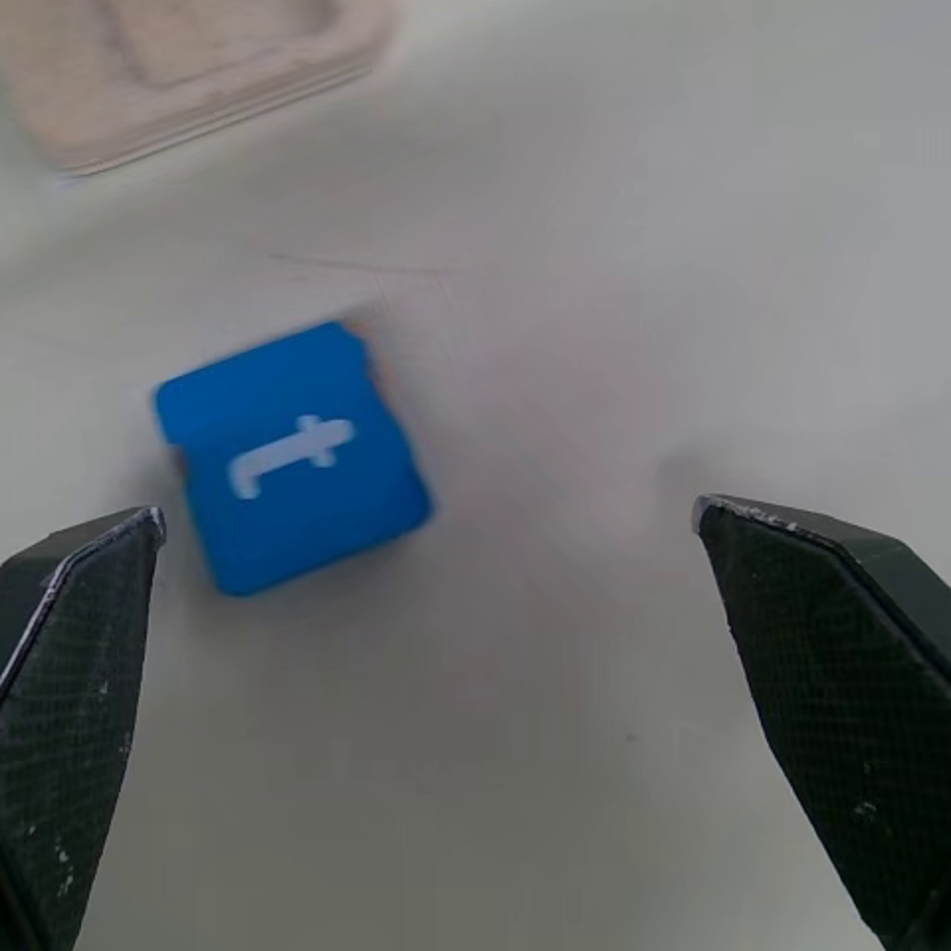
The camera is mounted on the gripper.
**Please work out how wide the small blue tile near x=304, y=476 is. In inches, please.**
Probably around 1.2 in.

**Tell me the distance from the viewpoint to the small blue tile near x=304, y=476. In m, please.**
0.104 m from the camera.

